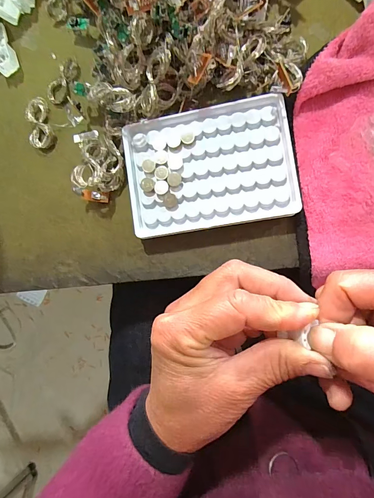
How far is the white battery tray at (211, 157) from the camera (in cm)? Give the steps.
Endpoints: (127, 179), (293, 153)
True span ≈ 13.4 cm
Span in the image = √((293 − 127)² + (179 − 153)²) = 168 px
Focal length ≈ 310 px
Distance from the camera = focal length × true span ÷ span in the image = 310 × 13.4 ÷ 168 = 24.7 cm
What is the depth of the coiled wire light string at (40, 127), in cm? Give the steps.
Endpoints: (33, 98), (45, 151)
True span ≈ 4.8 cm
Span in the image = √((45 − 33)² + (151 − 98)²) = 54 px
Distance from the camera = focal length × true span ÷ span in the image = 310 × 4.8 ÷ 54 = 27.6 cm
